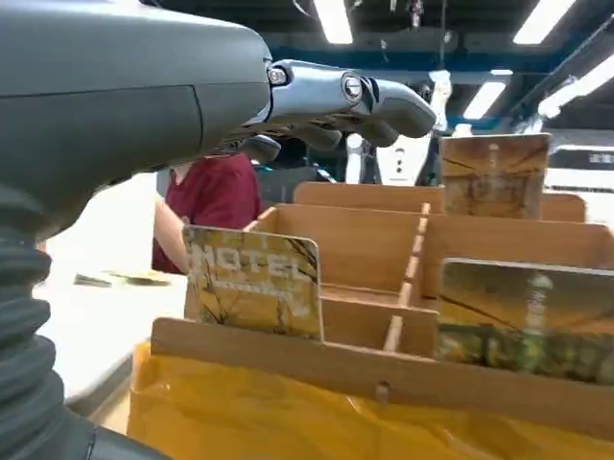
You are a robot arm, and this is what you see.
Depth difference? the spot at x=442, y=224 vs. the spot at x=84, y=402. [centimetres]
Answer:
3.6 cm
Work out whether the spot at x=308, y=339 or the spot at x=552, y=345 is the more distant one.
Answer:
the spot at x=308, y=339
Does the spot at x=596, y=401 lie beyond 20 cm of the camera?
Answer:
no
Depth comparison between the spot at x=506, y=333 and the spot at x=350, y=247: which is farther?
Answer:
the spot at x=350, y=247
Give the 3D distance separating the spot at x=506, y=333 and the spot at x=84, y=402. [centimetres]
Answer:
19.2 cm
